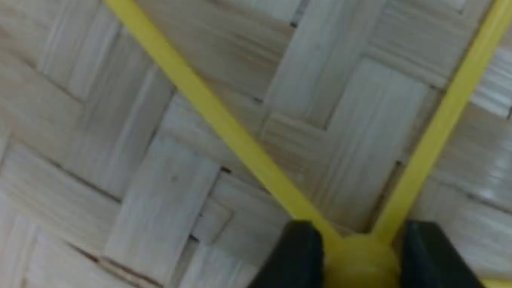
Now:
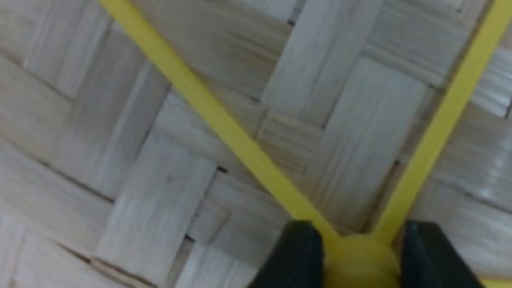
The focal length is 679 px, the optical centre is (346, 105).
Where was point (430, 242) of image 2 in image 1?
on the gripper
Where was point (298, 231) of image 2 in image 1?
on the gripper
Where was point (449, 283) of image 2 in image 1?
on the gripper
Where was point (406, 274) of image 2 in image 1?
on the gripper
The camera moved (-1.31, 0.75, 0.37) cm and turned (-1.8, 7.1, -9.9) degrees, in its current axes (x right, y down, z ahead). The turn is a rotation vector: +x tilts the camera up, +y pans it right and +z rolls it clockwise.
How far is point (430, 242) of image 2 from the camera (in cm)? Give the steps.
Match in image 1: it moves with the camera, so can't triangulate
Depth ≈ 10.6 cm
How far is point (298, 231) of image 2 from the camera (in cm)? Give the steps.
Match in image 1: it moves with the camera, so can't triangulate
Depth ≈ 11.0 cm
